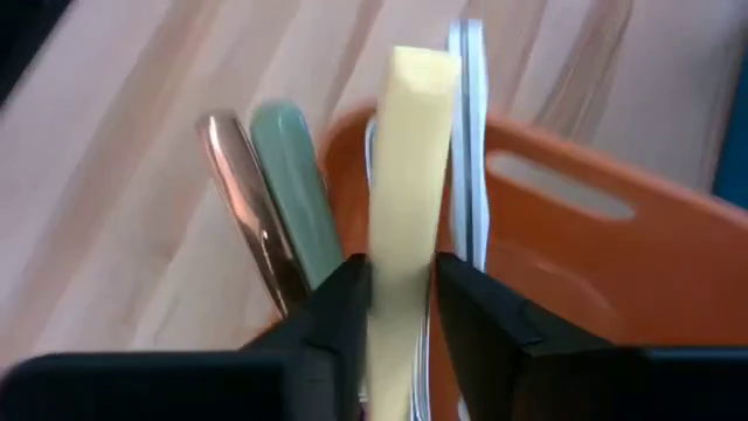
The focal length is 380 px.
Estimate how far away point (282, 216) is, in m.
0.123
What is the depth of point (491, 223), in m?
0.169
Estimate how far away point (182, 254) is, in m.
0.190
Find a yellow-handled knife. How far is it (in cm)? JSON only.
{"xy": [408, 176], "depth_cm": 9.1}
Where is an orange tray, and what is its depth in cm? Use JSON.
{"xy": [608, 253], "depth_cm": 14.1}
